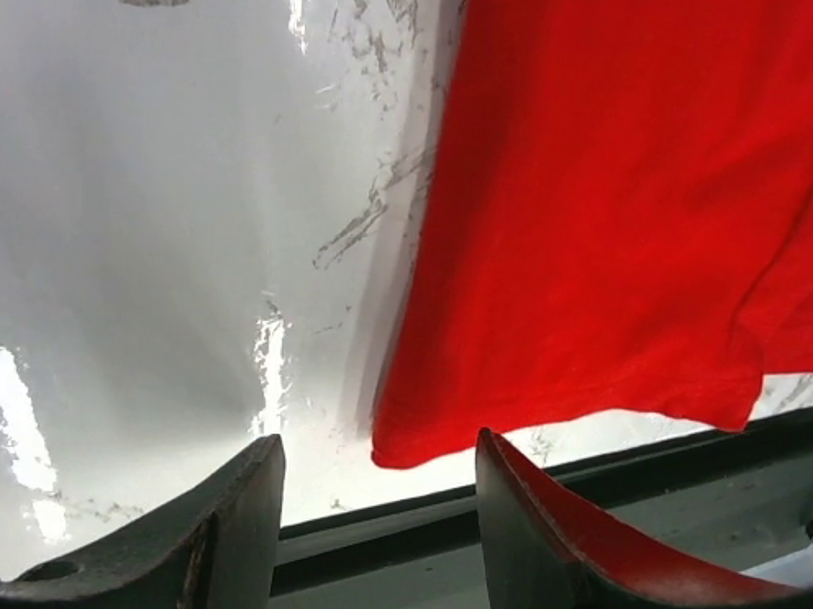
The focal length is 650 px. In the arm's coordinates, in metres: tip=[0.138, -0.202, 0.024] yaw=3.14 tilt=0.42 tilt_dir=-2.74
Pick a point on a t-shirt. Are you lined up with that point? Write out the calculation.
T-shirt: at (622, 203)
Spot straight below the gripper: (348, 399)
Gap right in the picture ≈ 0.066 m
Gap up in the picture ≈ 0.044 m
Picture right, in the arm's axes = (cos(yaw), sin(yaw)) = (cos(3.14), sin(3.14)) = (-1.000, 0.002)
Picture up, in the arm's axes = (-sin(yaw), cos(yaw)) = (-0.002, -1.000)
Move = gap right × picture right + gap up × picture up = 0.066 × (-1.000, 0.002) + 0.044 × (-0.002, -1.000) = (-0.066, -0.044) m
Target = tip + move = (0.138, -0.202) + (-0.066, -0.044) = (0.072, -0.246) m
Distance to move = √((-0.066)² + (-0.044)²) = 0.079 m
Lined up (within 0.02 m)? 0.079 ≥ 0.02, so no
